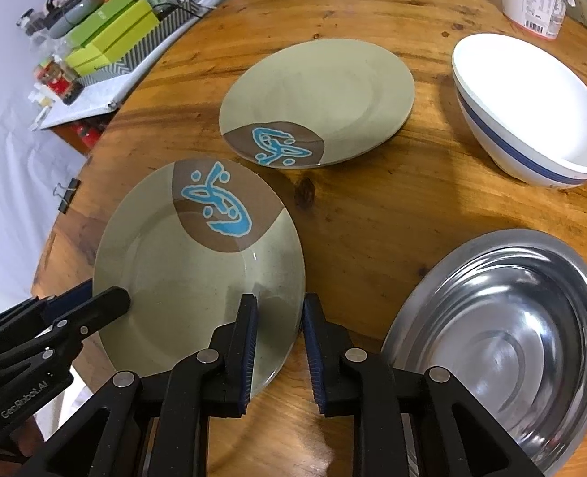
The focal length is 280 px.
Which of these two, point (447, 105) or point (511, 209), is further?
point (447, 105)

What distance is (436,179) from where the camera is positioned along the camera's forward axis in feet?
0.497

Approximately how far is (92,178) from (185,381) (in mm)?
321

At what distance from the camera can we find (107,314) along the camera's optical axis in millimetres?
135

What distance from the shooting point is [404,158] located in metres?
0.162

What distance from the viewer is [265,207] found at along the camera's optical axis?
0.138m

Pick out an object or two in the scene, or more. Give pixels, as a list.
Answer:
- steel bowl (508, 330)

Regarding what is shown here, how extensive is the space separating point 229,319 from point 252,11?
43.3cm

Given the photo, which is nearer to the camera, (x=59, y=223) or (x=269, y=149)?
(x=269, y=149)

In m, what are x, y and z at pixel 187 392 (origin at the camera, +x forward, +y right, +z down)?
(0.060, -0.027, 0.040)

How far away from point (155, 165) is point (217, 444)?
9.32 inches

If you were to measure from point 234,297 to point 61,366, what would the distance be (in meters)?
0.100

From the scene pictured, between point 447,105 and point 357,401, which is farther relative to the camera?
point 447,105

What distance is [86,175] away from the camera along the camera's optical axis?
0.279 metres

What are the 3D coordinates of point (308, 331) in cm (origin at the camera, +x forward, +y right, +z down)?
(10.0, 0.6, 3.5)

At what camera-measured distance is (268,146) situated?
0.572 feet

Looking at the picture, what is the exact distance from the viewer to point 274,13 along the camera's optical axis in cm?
29.4

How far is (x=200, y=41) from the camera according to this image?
0.320 meters
